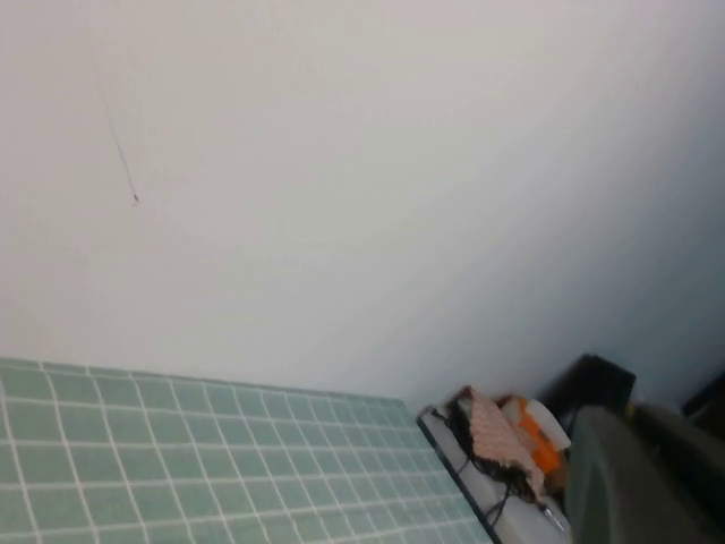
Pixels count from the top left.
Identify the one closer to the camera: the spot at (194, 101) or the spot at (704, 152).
Closer: the spot at (194, 101)
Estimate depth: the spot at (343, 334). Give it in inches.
31.6 inches or so.
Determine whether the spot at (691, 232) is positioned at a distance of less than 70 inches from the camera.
Yes
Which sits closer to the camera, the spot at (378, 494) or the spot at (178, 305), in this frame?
That's the spot at (178, 305).
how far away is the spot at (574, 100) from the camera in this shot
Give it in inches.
That's 29.1 inches.
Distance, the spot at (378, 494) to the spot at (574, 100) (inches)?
Close to 19.5 inches.
